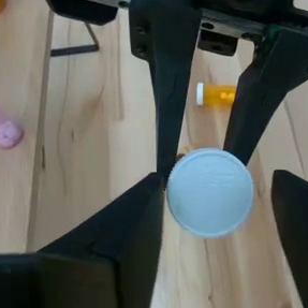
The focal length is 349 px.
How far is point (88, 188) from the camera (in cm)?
39.8
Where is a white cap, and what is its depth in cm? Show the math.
Position in the image: (209, 191)
Opposite edges: (210, 148), (210, 237)
Apparent size = 237 - 148 = 89 px
Physical size ~ 2.5 cm
Distance = focal length * physical size / apparent size = 349 * 2.5 / 89 = 9.8 cm
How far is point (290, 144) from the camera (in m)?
0.407
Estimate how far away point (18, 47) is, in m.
0.302
